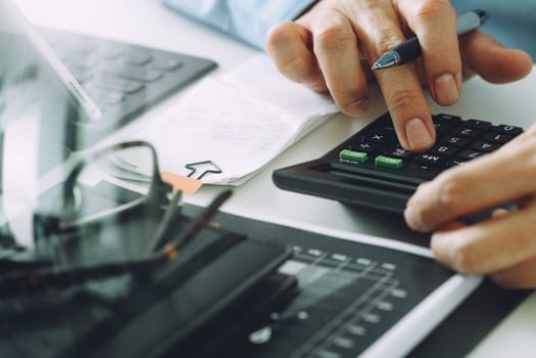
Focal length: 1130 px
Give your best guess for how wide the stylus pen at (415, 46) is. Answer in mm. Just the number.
12
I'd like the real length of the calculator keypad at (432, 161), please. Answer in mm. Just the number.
110
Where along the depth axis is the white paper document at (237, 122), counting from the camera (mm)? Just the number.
793
